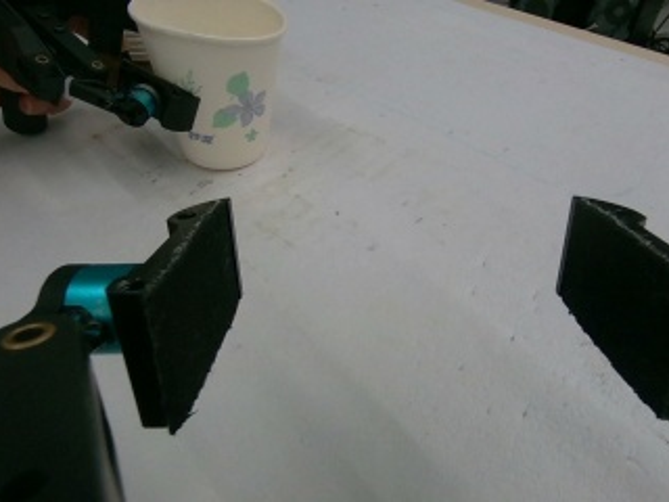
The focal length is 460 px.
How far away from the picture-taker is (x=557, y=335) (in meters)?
0.190

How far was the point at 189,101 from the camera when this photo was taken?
237 millimetres

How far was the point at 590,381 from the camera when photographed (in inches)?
6.90

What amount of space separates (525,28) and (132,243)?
382 mm

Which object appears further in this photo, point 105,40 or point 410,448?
point 105,40

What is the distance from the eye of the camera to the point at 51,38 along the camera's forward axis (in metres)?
0.227

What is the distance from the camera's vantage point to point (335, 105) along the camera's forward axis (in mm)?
326

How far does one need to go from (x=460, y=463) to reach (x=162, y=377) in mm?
124

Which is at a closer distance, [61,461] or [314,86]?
[61,461]

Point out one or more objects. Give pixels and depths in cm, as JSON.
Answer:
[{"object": "cup", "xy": [214, 95], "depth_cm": 24.2}]

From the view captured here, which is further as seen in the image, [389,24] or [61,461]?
[389,24]

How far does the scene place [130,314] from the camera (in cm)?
7.1

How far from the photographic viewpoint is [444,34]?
403mm

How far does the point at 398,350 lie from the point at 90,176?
0.703ft

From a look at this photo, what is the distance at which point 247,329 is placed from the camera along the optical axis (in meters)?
0.202

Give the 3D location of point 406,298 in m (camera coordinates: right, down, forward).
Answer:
(0.034, 0.022, 0.209)

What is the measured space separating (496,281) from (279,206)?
0.123 m

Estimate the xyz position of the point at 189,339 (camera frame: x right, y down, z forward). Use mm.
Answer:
(-26, 16, 85)
